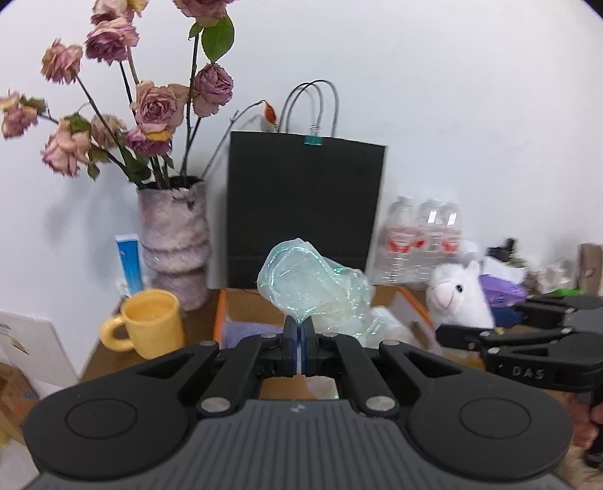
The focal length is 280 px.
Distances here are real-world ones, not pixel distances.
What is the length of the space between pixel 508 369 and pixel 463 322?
0.064 metres

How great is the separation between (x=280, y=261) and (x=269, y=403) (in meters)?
0.103

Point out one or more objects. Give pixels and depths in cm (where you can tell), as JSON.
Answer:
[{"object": "yellow mug", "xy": [149, 322], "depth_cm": 35.1}, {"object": "purple cloth", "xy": [245, 334]}, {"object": "black paper bag", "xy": [303, 210], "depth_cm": 45.0}, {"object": "open orange cardboard box", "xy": [219, 320], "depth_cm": 37.8}, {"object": "blue tube", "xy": [128, 263], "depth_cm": 46.0}, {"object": "crumpled iridescent plastic bag", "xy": [317, 290], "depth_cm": 15.3}]

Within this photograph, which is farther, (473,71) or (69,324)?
(69,324)

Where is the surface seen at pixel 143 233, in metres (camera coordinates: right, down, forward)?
(-0.266, -0.035, 0.428)

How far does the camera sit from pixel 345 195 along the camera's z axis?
17.73 inches

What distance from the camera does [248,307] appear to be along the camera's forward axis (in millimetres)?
473

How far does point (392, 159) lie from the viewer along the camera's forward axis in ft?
1.829

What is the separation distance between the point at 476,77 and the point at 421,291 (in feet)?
1.862

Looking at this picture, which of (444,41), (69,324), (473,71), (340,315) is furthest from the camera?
(69,324)

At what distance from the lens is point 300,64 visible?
1.474ft

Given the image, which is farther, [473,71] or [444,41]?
[473,71]

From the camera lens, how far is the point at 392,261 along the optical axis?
611 mm

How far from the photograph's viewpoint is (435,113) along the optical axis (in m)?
0.524

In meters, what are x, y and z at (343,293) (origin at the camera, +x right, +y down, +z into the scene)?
(0.025, 0.023, 0.157)

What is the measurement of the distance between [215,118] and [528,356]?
21.83 inches

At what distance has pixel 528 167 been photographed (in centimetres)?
60.8

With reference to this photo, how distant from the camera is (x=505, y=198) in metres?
0.641
